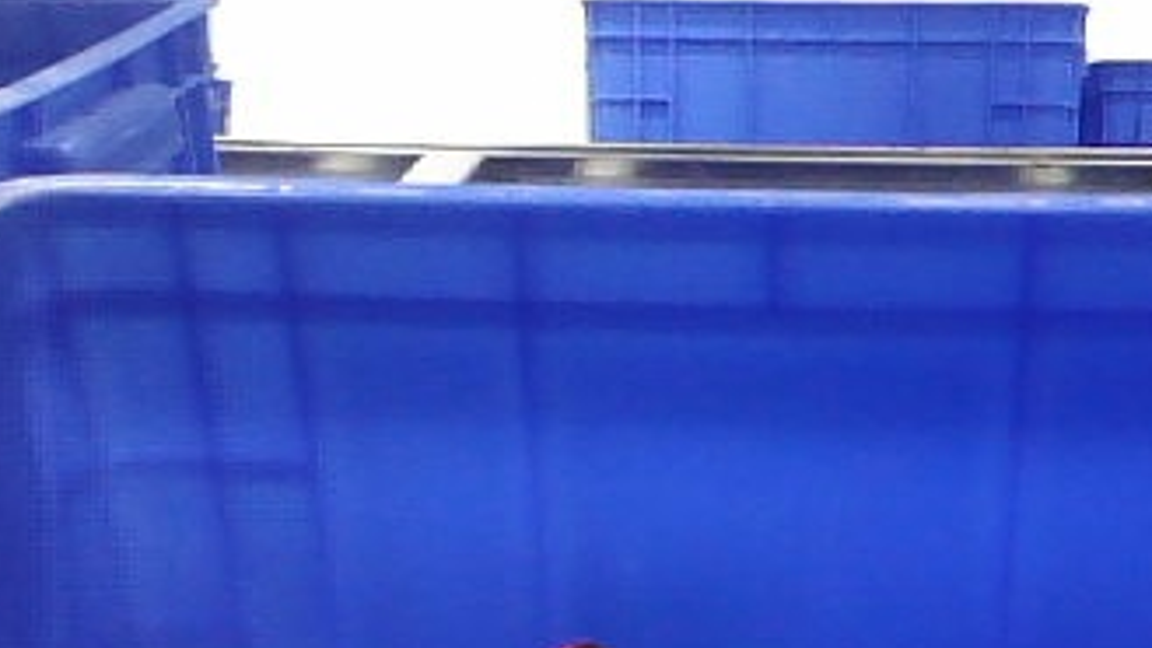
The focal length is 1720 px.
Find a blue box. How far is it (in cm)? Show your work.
Location: (905, 75)
Opposite edges: (589, 70), (1079, 76)
Size in the image = √((1079 − 589)² + (76 − 70)²) = 490 px
Real size ≈ 41.7 cm
Distance from the camera = focal length × real size ÷ size in the image = 1720 × 41.7 ÷ 490 = 146.4 cm
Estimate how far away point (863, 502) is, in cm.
49.9
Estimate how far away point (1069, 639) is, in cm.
51.5
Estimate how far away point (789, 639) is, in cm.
52.0
